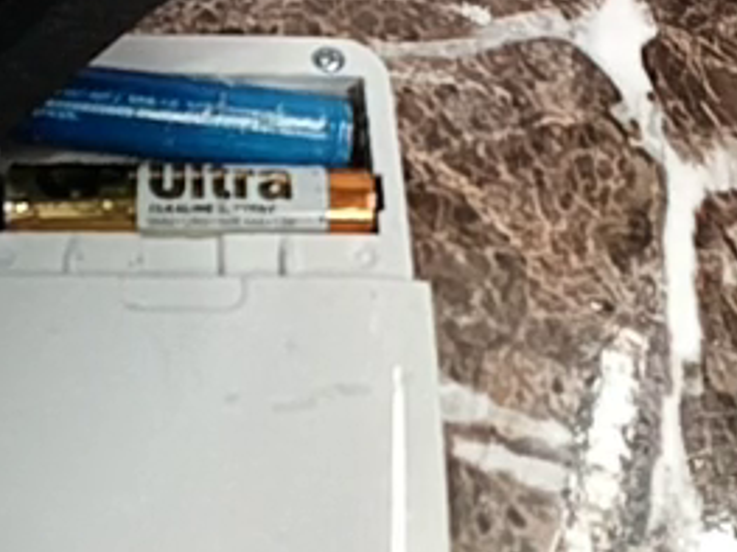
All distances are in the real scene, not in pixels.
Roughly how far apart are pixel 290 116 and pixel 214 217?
16 millimetres

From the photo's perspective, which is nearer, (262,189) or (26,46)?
(26,46)

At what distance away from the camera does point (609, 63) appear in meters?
0.144

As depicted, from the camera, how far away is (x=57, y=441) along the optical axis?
0.294 ft

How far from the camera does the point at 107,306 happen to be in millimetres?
96

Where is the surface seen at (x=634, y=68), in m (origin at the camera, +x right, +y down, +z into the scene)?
(0.042, -0.032, 0.144)

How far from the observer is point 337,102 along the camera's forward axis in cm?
11.6

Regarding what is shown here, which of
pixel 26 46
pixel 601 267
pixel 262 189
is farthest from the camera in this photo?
pixel 601 267

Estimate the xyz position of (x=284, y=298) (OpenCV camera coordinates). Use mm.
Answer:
(-9, 2, 100)

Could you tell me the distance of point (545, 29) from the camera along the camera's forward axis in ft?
0.473

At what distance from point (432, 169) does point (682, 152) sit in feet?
0.132

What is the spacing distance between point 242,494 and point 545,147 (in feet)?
0.229

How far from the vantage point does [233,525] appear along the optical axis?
0.294 ft

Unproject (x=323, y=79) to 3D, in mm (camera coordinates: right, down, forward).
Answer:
(-5, -24, 117)

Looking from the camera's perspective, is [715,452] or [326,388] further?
[715,452]

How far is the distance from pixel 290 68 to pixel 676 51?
68 mm

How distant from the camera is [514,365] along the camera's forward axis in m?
0.121

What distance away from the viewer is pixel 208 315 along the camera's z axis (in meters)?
0.098

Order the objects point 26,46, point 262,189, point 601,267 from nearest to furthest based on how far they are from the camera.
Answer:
1. point 26,46
2. point 262,189
3. point 601,267

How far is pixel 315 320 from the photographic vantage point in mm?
100

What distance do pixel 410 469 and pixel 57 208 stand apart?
0.048m

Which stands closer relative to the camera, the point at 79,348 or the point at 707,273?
the point at 79,348

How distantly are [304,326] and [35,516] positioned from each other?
1.32 inches
